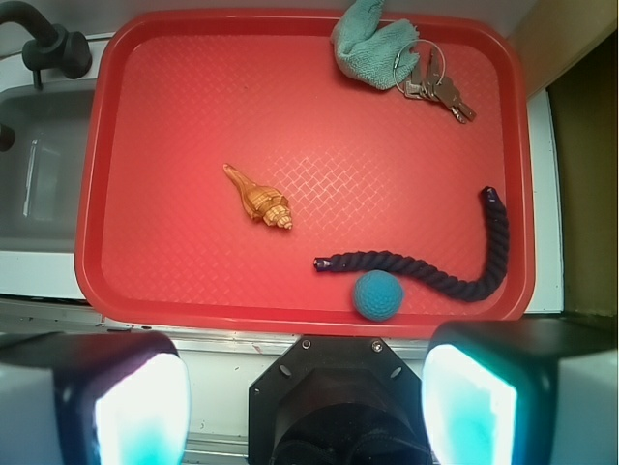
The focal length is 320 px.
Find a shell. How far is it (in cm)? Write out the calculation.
Position in the image: (261, 199)
Edges: (247, 215), (263, 186)
Apparent size = sqrt((263 - 247)^2 + (215 - 186)^2) = 33 px
Real size: about 2.8 cm
Depth = focal length * real size / apparent size = 320 * 2.8 / 33 = 27.2 cm
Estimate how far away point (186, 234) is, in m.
0.298
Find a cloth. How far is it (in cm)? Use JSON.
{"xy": [373, 44], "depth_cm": 28.2}
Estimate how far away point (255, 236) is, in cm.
29.5
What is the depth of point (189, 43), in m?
0.318
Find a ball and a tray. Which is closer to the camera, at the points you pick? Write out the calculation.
Ball: at (377, 294), depth: about 25.6 cm
Tray: at (97, 195), depth: about 29.9 cm
Depths: 25.6 < 29.9
Answer: ball
